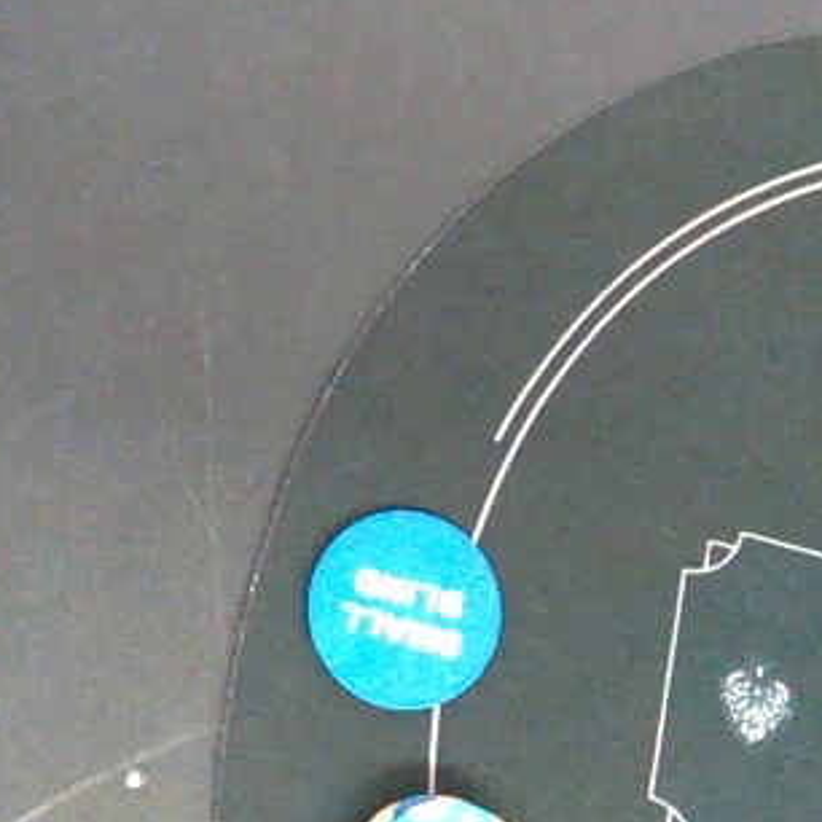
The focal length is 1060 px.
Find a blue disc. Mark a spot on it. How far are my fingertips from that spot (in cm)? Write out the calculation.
Where the fingertips would meet: pixel (365, 748), depth: about 9.6 cm
Blue disc: pixel (404, 605), depth: about 26.1 cm
Ahead = object depth - fingertip depth = 26.1 - 9.6 = 16.5 cm
Right of the fingertips: about 1.1 cm
Down from the fingertips: about 2.2 cm
Total distance = sqrt(ahead^2 + right^2 + down^2) = sqrt(16.5^2 + 1.1^2 + 2.2^2) = 16.7 cm
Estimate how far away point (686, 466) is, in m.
0.286
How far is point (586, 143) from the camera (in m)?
0.314
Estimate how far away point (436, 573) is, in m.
0.264
